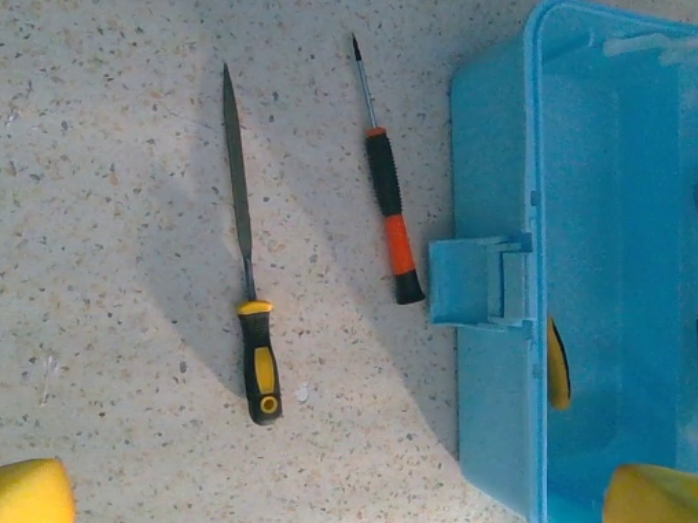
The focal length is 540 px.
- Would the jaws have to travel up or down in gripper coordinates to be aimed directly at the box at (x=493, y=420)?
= down
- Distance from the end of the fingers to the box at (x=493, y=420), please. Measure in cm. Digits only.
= 20.8
